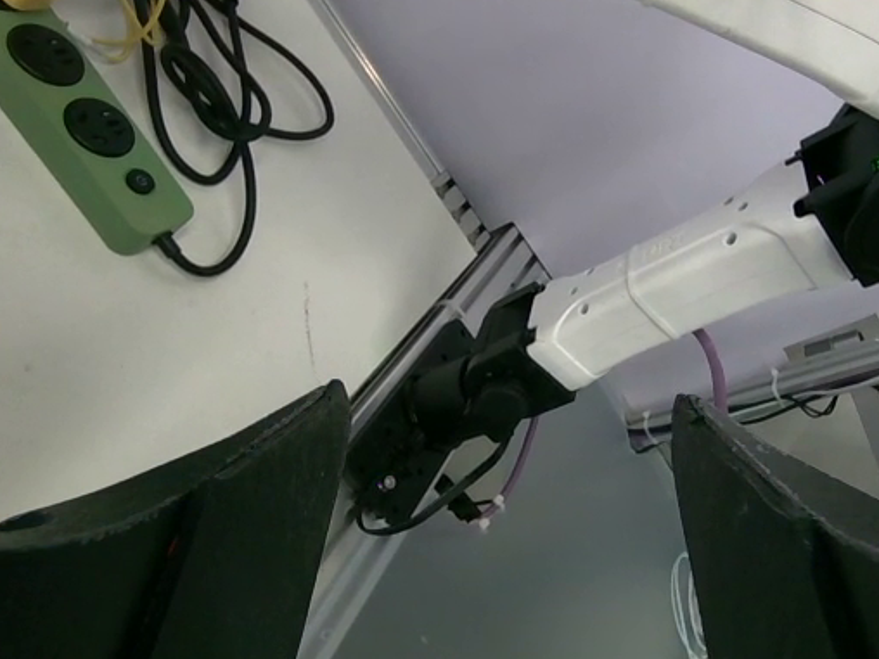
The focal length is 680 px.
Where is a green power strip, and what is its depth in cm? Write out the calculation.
Location: (40, 78)
Endpoints: (34, 150), (111, 94)
Apparent size = √((111 − 34)² + (150 − 94)²) = 95 px
Physical size ≈ 5.4 cm
Depth = focal length × physical size ÷ apparent size = 680 × 5.4 ÷ 95 = 38.7 cm
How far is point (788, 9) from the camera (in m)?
0.274
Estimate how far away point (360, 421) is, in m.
0.497
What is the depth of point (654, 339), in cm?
41.4
